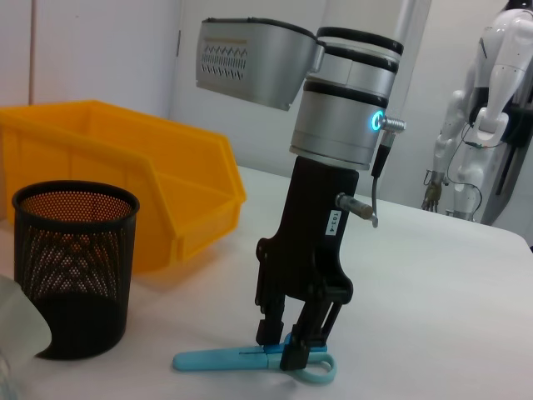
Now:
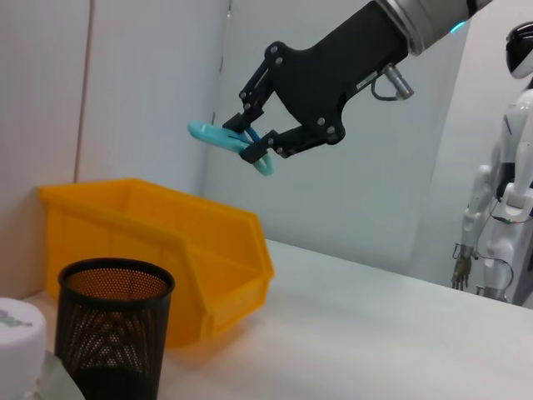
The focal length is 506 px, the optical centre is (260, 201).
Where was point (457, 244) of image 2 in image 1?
[428, 171]
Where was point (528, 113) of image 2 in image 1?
[504, 36]
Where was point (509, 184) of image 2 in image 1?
[482, 109]
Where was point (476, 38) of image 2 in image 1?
out of view
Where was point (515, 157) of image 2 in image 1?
[489, 81]
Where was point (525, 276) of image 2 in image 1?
[494, 200]
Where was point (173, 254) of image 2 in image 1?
[138, 177]
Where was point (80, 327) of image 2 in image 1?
[39, 251]
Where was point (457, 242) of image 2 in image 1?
[428, 169]
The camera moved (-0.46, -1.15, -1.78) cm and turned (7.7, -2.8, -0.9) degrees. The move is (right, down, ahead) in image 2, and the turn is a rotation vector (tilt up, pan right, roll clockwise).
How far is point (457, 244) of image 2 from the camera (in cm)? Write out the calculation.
In image 1: (428, 171)
Lens distortion: small
Without the rotation = (428, 171) rotated by (-7.7, 2.8, 0.9) degrees = (456, 242)
Disparity in y = 242 − 244 = -2 px, too small to triangulate
Depth ≈ 246.8 cm
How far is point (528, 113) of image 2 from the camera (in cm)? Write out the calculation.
In image 1: (504, 36)
Lens distortion: small
Without the rotation = (504, 36) rotated by (-7.7, 2.8, 0.9) degrees = (528, 109)
Disparity in y = 109 − 113 = -4 px, too small to triangulate
Depth ≈ 181.9 cm
